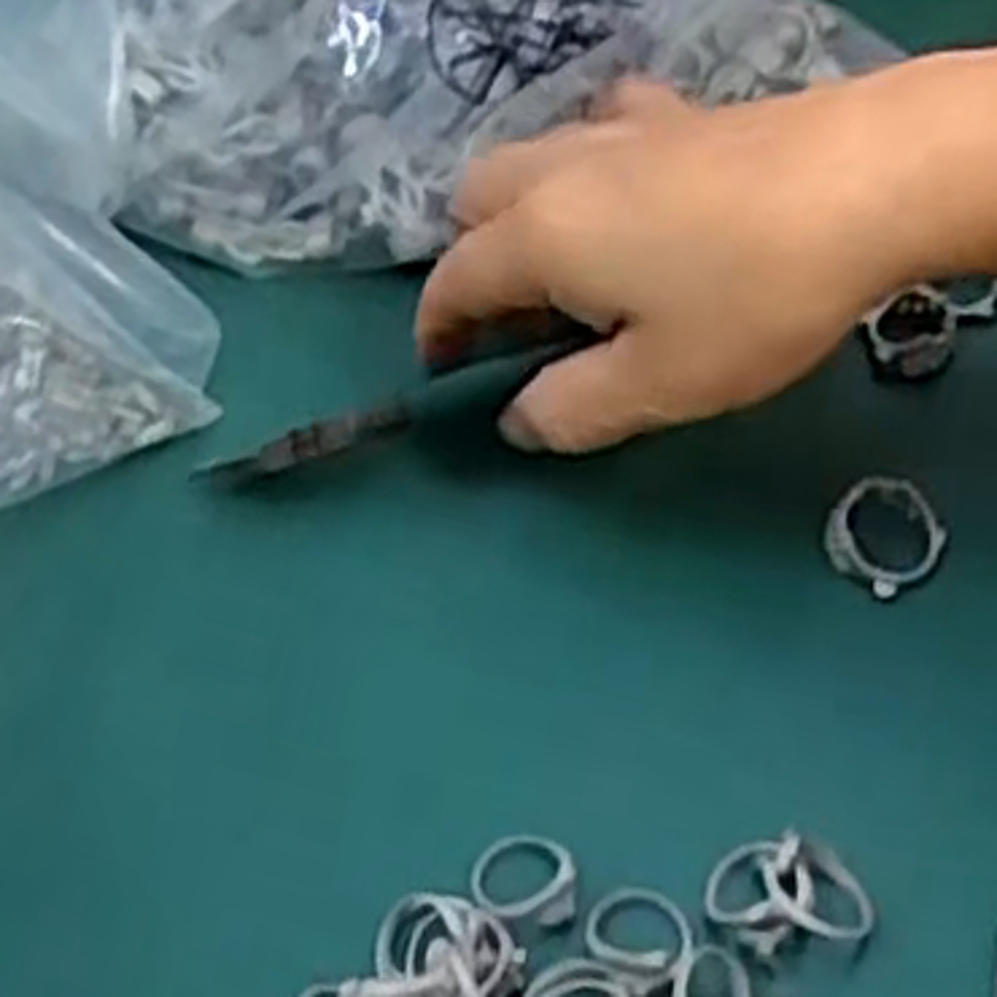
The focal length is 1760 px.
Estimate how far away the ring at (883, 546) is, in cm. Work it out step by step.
Edge pixels: (837, 498), (935, 572)
Real span ≈ 2.9 cm
Span in pixels = sqrt((935 - 837)^2 + (572 - 498)^2) = 123 px
Depth = focal length * real span / span in pixels = 1760 * 2.9 / 123 = 41.5 cm
